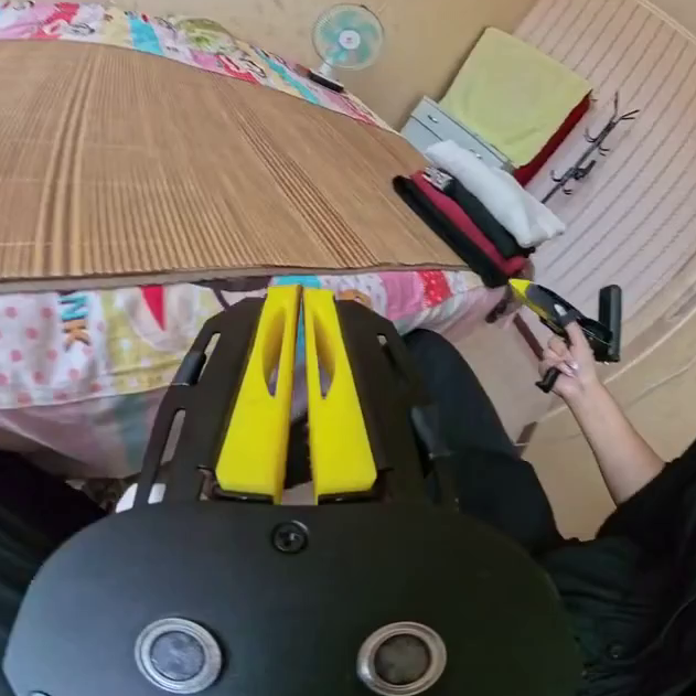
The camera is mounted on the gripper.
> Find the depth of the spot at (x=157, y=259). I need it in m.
Approx. 0.232 m
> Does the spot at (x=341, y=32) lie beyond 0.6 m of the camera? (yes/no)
Yes
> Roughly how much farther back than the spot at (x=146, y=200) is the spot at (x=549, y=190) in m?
Approx. 1.449 m
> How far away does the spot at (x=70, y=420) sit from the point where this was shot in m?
Approx. 0.184 m
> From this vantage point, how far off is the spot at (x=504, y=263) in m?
Approx. 0.660 m
